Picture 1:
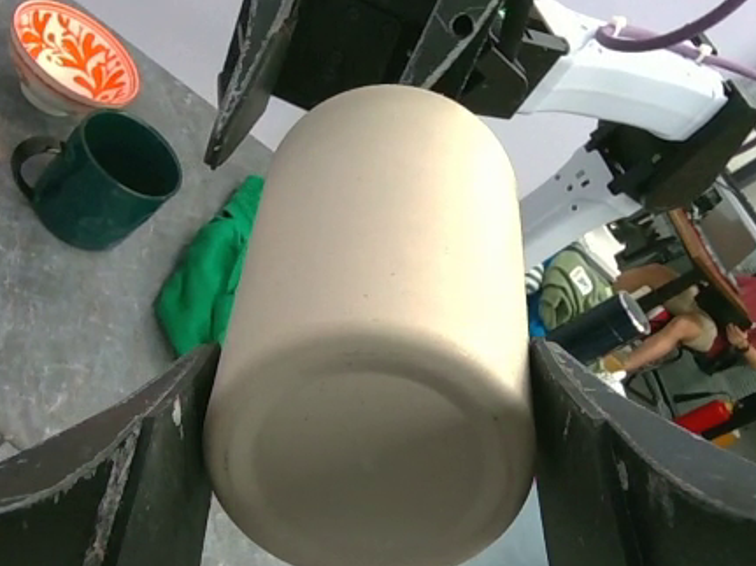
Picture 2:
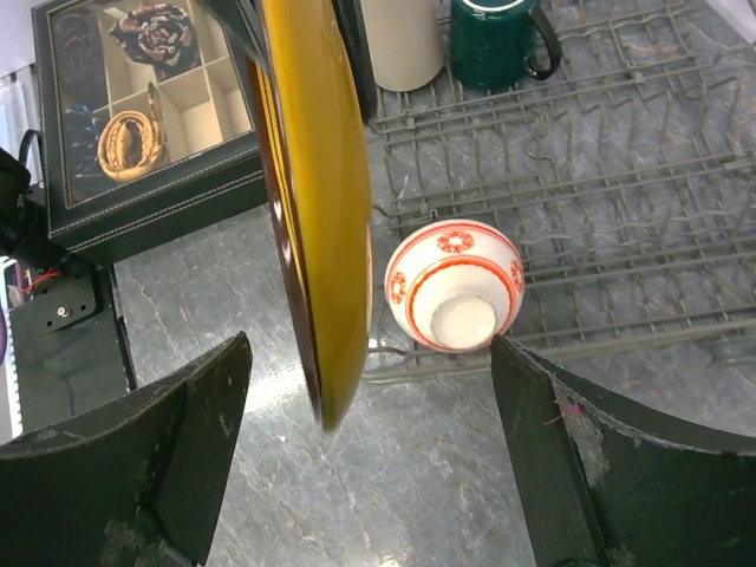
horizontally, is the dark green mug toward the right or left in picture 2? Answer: Right
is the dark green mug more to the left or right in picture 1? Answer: Left
